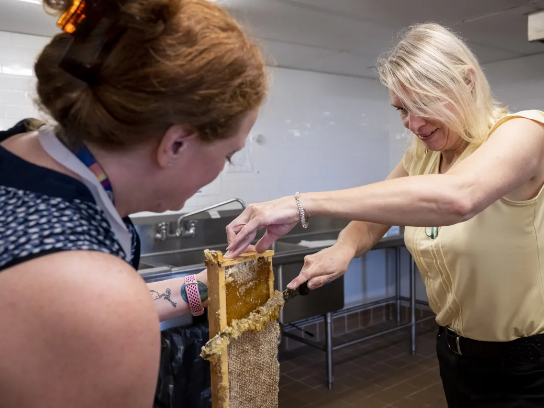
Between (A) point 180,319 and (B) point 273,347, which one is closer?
(B) point 273,347

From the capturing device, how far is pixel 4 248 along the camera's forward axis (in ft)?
1.91

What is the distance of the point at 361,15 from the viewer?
8.56ft

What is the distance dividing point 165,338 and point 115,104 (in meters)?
1.90

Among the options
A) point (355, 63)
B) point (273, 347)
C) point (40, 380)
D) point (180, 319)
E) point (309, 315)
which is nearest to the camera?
point (40, 380)

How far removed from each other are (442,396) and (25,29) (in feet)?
10.8

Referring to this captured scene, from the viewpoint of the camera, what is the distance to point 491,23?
9.39 ft

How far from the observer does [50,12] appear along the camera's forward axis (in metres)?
0.71

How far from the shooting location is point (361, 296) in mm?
4307

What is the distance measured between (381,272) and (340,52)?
2049 millimetres

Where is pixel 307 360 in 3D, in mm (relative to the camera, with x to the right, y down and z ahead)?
(271, 1181, 3639)

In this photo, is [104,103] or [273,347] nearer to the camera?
[104,103]

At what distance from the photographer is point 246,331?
115 cm

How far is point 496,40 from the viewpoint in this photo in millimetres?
3322

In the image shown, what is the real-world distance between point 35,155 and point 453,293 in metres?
1.14

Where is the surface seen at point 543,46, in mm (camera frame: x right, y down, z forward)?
(2029, -1175, 3569)

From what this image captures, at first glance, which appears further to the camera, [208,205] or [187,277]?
[208,205]

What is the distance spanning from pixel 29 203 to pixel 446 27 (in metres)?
2.92

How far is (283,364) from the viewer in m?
3.58

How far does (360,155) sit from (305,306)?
6.34 ft

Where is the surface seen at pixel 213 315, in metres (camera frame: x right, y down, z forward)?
(-0.13, 0.25, 1.10)

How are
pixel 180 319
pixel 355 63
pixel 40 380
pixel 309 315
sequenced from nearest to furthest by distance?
pixel 40 380, pixel 180 319, pixel 309 315, pixel 355 63

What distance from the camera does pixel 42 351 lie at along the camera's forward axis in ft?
1.87
